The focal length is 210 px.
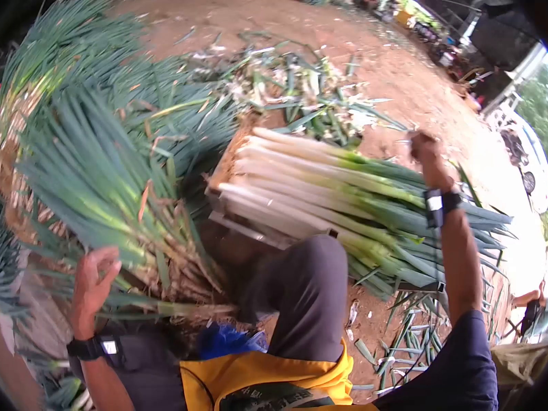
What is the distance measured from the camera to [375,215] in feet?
1.464

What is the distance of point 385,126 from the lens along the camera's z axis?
116.9cm

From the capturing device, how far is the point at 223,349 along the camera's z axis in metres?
0.608

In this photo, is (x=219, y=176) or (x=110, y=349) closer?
(x=110, y=349)

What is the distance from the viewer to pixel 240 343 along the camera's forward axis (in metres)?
0.628

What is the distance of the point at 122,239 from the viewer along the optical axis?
0.504 metres

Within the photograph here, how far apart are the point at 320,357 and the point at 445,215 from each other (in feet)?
1.173

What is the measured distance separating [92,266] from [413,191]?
676 millimetres

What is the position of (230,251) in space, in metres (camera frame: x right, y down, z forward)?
(-0.174, 0.186, 0.830)

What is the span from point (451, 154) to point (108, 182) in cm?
221.8

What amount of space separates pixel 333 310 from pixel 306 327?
0.060 metres

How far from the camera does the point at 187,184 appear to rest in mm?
665

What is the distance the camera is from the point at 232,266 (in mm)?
835

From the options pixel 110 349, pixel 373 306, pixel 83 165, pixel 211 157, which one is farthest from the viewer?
pixel 373 306

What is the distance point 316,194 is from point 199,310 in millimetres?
542

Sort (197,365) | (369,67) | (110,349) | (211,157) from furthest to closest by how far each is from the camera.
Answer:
(369,67) → (211,157) → (197,365) → (110,349)

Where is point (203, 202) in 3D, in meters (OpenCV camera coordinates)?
(-0.247, -0.009, 0.710)

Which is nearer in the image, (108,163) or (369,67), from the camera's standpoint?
(108,163)

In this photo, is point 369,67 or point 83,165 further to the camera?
point 369,67

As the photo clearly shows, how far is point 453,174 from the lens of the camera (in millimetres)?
1189

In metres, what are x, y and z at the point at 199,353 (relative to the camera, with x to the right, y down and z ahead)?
(-0.271, 0.553, 0.605)

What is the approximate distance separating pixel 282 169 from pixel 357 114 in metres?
0.858

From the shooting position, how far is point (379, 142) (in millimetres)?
1088
